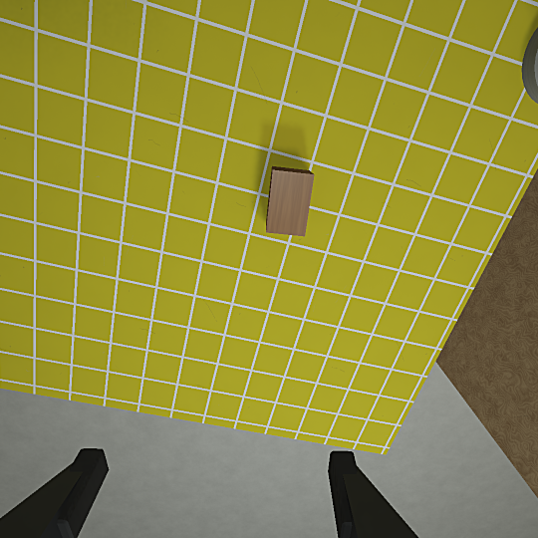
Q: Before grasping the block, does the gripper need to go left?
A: no
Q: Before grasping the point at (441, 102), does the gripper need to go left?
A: no
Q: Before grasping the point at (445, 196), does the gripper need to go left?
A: no
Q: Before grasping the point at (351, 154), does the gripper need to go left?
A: no
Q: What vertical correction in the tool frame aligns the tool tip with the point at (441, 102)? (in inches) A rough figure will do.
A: up by 4
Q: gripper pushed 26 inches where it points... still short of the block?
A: no
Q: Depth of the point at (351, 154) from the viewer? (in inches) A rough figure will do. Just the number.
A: 14
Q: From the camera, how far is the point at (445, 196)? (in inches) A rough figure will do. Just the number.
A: 15
